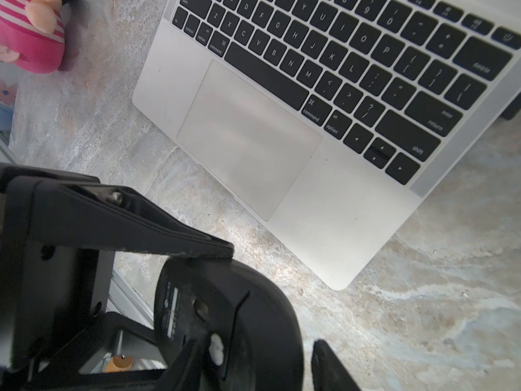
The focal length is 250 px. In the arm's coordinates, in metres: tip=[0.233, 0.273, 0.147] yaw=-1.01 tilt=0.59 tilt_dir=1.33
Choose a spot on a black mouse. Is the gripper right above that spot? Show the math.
Black mouse: at (258, 317)
Going straight down, the gripper lands at: (261, 354)
Error right in the image ≈ 0.004 m
Error up in the image ≈ 0.019 m
Image right, in the arm's axes = (cos(yaw), sin(yaw)) = (cos(-1.01), sin(-1.01)) = (0.532, -0.847)
Image up, in the arm's axes = (-sin(yaw), cos(yaw)) = (0.847, 0.532)
Move = error right × image right + error up × image up = 0.004 × (0.532, -0.847) + 0.019 × (0.847, 0.532) = (0.018, 0.007) m
New position = tip + move = (0.233, 0.273) + (0.018, 0.007) = (0.251, 0.280) m
Length of the move = √(0.018² + 0.007²) = 0.019 m
Lined up (within 0.02 m)? 0.019 < 0.02, so yes
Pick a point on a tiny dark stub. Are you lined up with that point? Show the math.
Tiny dark stub: at (514, 106)
Going straight down, the gripper lands at: (261, 354)
Error right in the image ≈ 0.118 m
Error up in the image ≈ 0.113 m
Image right, in the arm's axes = (cos(yaw), sin(yaw)) = (cos(-1.01), sin(-1.01)) = (0.532, -0.847)
Image up, in the arm's axes = (-sin(yaw), cos(yaw)) = (0.847, 0.532)
Move = error right × image right + error up × image up = 0.118 × (0.532, -0.847) + 0.113 × (0.847, 0.532) = (0.158, -0.040) m
New position = tip + move = (0.233, 0.273) + (0.158, -0.040) = (0.391, 0.233) m
Length of the move = √(0.158² + (-0.040)²) = 0.163 m
Lined up (within 0.02 m)? 0.163 ≥ 0.02, so no
